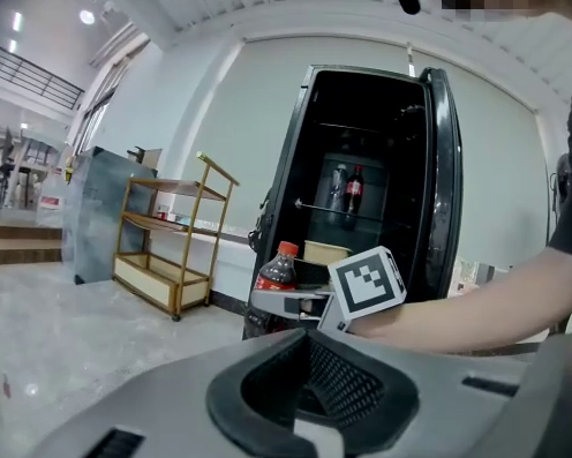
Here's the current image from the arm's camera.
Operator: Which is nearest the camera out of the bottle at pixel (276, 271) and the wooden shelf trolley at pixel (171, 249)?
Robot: The bottle.
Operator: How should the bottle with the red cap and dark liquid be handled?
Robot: It should be gripped firmly around its body and kept upright without being shaken.
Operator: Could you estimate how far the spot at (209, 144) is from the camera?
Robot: About 1395 millimeters.
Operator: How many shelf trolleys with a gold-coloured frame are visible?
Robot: There is one shelf trolley with a gold-coloured frame.
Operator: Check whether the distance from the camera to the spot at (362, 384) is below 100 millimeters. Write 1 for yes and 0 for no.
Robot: 1
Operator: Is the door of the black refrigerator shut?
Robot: No, it is open.
